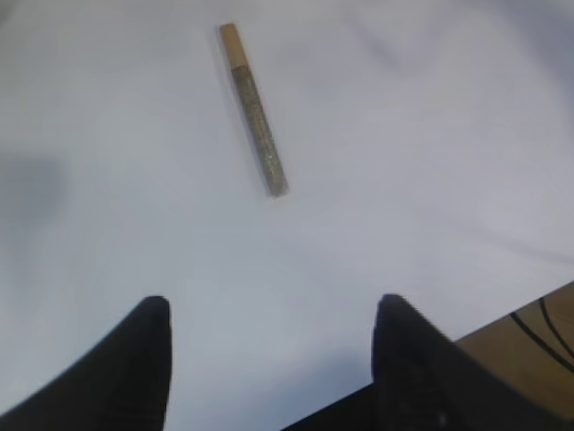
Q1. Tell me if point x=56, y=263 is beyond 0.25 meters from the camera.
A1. Yes

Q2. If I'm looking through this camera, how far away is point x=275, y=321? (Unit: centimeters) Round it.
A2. Around 38 centimeters

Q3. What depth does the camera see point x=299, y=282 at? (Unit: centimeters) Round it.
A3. Around 39 centimeters

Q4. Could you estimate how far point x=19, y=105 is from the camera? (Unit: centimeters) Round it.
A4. Around 34 centimeters

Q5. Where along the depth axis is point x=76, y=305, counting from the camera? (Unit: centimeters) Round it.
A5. Around 34 centimeters

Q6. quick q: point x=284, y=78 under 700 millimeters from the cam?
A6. Yes

